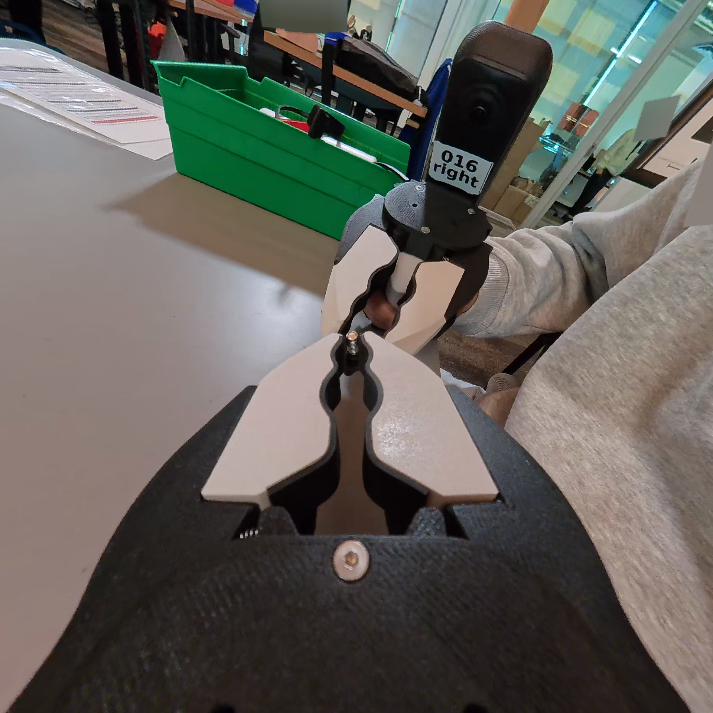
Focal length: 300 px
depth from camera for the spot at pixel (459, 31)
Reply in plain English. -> From the lens, the spot at pixel (459, 31) is about 4.3 m away.
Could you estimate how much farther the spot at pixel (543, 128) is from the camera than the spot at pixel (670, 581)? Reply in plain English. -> Taking the spot at pixel (670, 581) as the reference, the spot at pixel (543, 128) is farther away by 3.3 m.
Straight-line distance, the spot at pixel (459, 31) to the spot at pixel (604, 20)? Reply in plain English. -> distance from the spot at pixel (459, 31) to the spot at pixel (604, 20) is roughly 1.9 m
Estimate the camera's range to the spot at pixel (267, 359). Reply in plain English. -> The estimated depth of the spot at pixel (267, 359) from the camera is 0.2 m.
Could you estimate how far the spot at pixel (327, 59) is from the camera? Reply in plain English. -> The spot at pixel (327, 59) sits 1.2 m from the camera.
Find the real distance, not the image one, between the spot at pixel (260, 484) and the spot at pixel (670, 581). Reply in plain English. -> Taking depth into account, the spot at pixel (260, 484) and the spot at pixel (670, 581) are 0.2 m apart.
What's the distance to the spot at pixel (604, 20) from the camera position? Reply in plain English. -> Measured from the camera, the spot at pixel (604, 20) is 4.1 m away.
